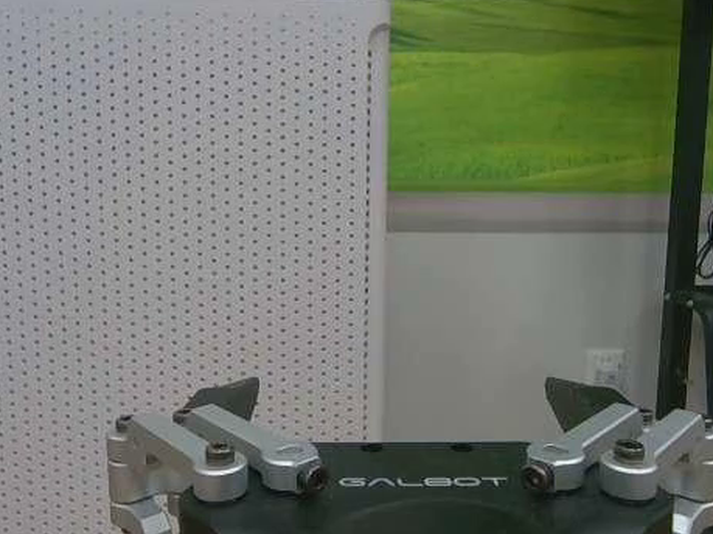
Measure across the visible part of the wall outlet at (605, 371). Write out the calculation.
Physical size ≈ 9.1 cm
Opposite edges: (586, 371), (626, 371)
Size in pixels = 626 - 586 = 40 px
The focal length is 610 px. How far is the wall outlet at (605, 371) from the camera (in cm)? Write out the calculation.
Distance = focal length · physical size / size in pixels = 610 · 9.1 / 40 = 138.8 cm
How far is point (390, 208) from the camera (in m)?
1.280
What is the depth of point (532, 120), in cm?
126.8
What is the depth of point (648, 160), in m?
1.287
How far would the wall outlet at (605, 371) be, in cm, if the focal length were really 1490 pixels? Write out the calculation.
Distance = focal length · physical size / size in pixels = 1490 · 9.1 / 40 = 339.0 cm
